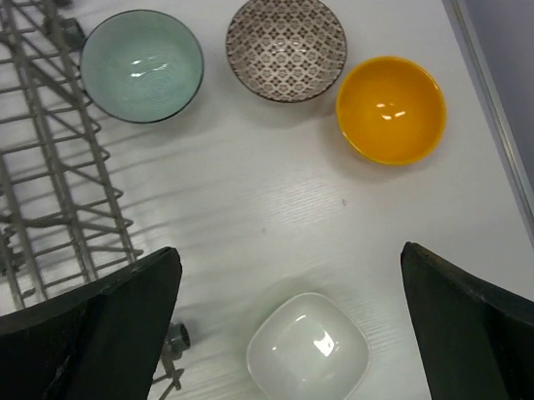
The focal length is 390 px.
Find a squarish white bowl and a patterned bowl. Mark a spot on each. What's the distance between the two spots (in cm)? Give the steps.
Squarish white bowl: at (307, 355), depth: about 38.9 cm
Patterned bowl: at (286, 46), depth: about 42.0 cm
Offset in the image plane: about 32.7 cm
Depth offset = 42.0 - 38.9 = 3.1 cm
Straight-line distance = sqrt(offset in the image plane^2 + depth offset^2) = sqrt(32.7^2 + 3.1^2) = 32.8 cm
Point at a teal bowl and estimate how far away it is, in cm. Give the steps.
Location: (141, 65)
Opposite edges: (80, 66), (203, 66)
Apparent size = 203 - 80 = 123 px
True size: about 11.2 cm
Distance from the camera = focal length * true size / apparent size = 390 * 11.2 / 123 = 35.5 cm
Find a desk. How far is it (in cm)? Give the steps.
Location: (253, 201)
Opposite edges: (134, 220), (496, 145)
Apparent size = sqrt((496 - 134)^2 + (220 - 145)^2) = 370 px
True size: about 40.9 cm
Distance from the camera = focal length * true size / apparent size = 390 * 40.9 / 370 = 43.1 cm
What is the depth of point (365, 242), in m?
0.413
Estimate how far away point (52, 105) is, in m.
0.390
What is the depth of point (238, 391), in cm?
38.0
